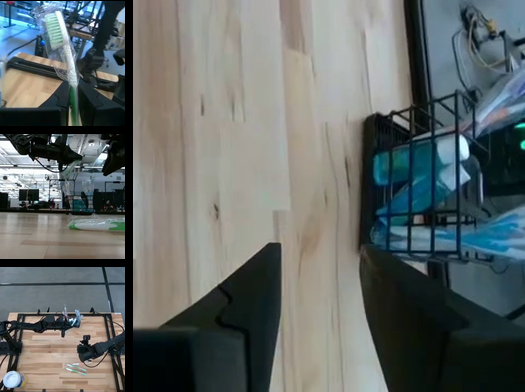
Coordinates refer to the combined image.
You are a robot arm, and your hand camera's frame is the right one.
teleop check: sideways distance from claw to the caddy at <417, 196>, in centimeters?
11.2 to the right

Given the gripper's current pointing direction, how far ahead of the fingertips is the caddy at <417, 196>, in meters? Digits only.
0.218

